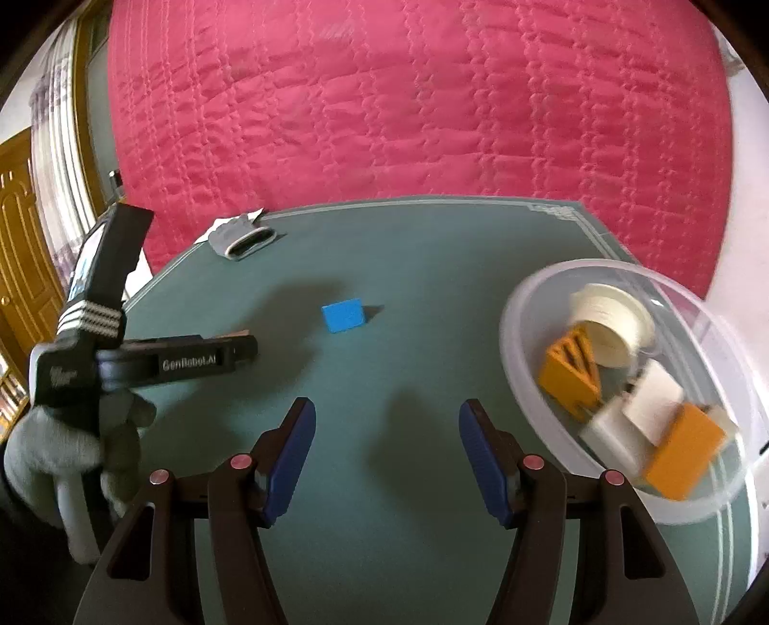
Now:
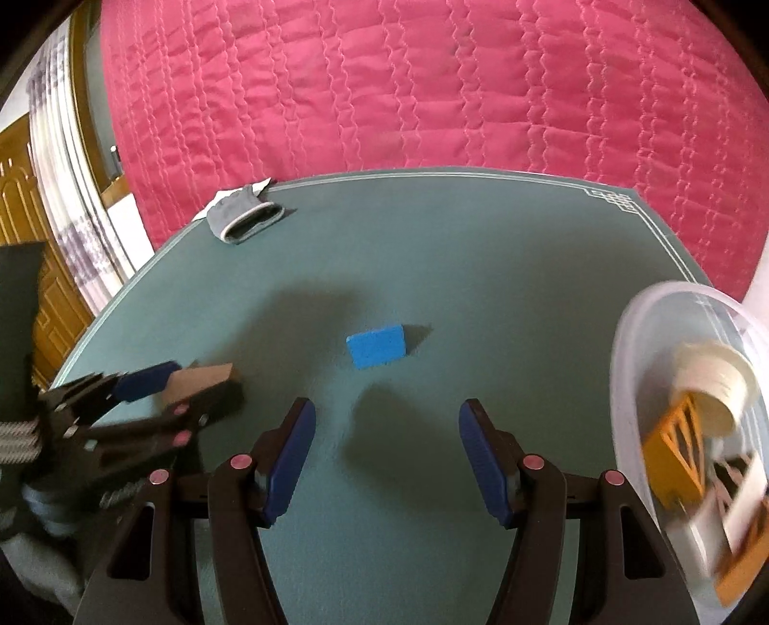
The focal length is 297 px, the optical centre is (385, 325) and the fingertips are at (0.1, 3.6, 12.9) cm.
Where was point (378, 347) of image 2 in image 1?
[345, 314]
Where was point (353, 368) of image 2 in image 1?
[329, 333]
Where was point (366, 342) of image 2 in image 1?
[338, 310]
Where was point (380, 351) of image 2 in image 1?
[347, 318]
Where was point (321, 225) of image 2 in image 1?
[307, 244]
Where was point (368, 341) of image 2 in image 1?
[338, 309]
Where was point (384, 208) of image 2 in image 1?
[357, 231]
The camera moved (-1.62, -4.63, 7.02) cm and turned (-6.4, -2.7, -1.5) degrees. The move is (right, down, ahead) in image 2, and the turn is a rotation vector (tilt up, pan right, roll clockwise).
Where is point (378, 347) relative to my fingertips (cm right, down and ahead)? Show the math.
Match in image 1: (345, 314)
Lens distortion: small
Without the rotation = (345, 314) rotated by (6.4, 2.7, 1.5) degrees = (360, 280)
Parallax in y = 280 - 347 = -67 px
Pixels from centre = 280 - 325 = -45 px
Depth = (focal length * move down - pixels from centre * move ahead) / parallax = (297 * (-4.63) - (-45) * 7.02) / (-67) = (-1375.11 - (-315.9)) / (-67) = -1059.21 / (-67) = 15.8 cm
Right of the camera = (x - centre x) * depth / focal length = (378 - 385) * 15.8 / 297 = -0.4 cm
Down from the camera = (y - centre y) * depth / focal length = (347 - 325) * 15.8 / 297 = 1.2 cm
Offset = (right, down, depth) - fingertips = (-0.4, 1.2, 15.8) - (0.1, 3.6, 12.9) = (-0.5, -2.4, 2.9) cm
Between the fingers? no
